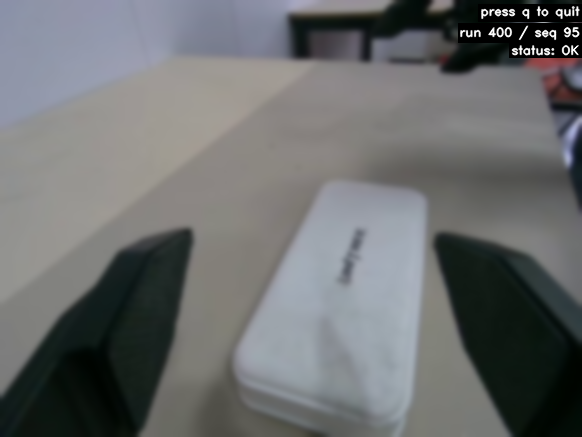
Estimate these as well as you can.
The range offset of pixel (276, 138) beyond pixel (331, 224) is 19.1cm.
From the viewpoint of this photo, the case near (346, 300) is 18.8cm away.
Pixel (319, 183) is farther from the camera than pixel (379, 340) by 17.4cm.
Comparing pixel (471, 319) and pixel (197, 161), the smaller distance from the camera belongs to pixel (471, 319).
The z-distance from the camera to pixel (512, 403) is 6.8cm.
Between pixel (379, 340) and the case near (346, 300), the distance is 2.9cm.
